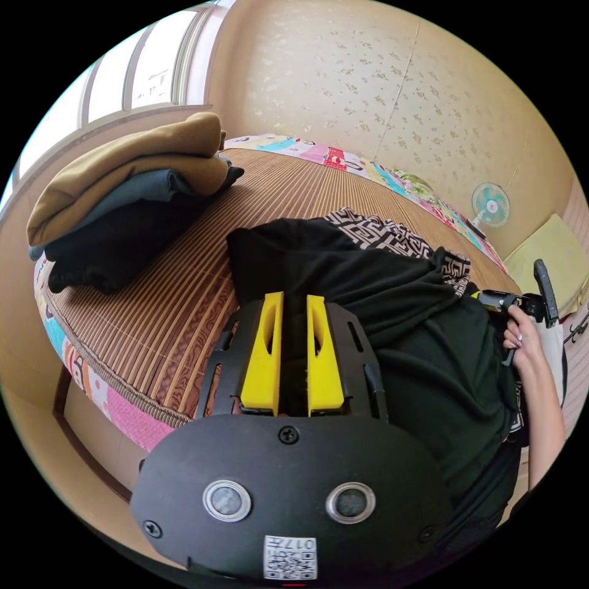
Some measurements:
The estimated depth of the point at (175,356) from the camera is 125 mm.
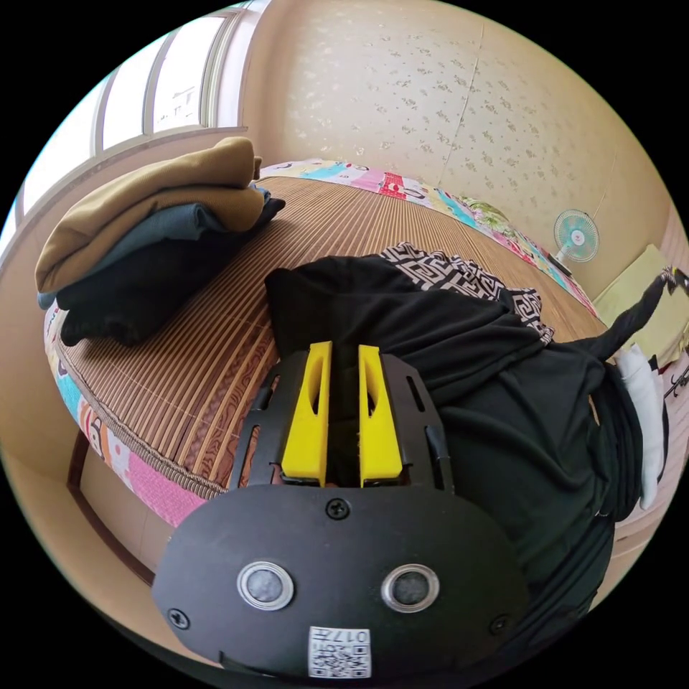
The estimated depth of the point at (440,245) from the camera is 405 mm.
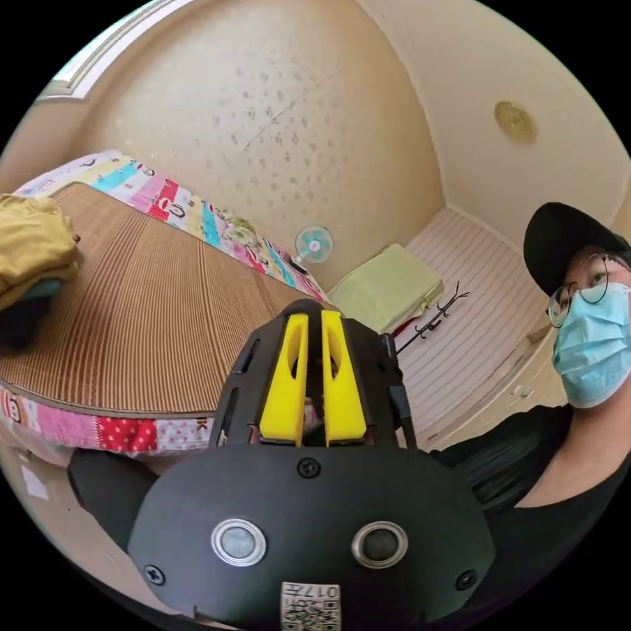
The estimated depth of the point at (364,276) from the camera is 2715 mm.
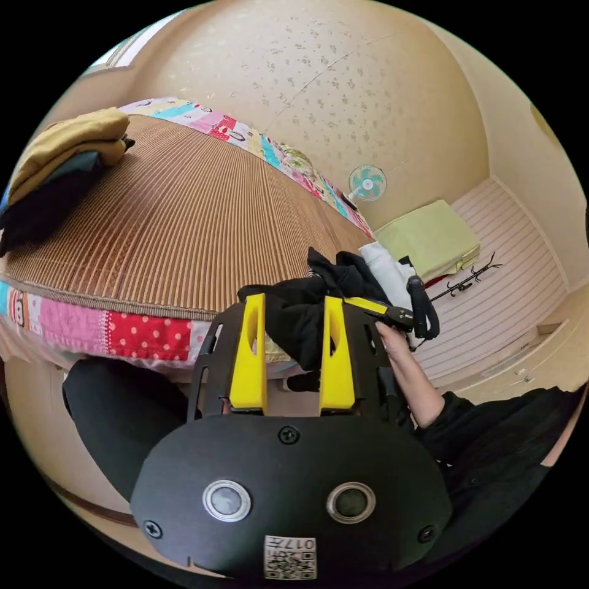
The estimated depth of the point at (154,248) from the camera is 214 mm.
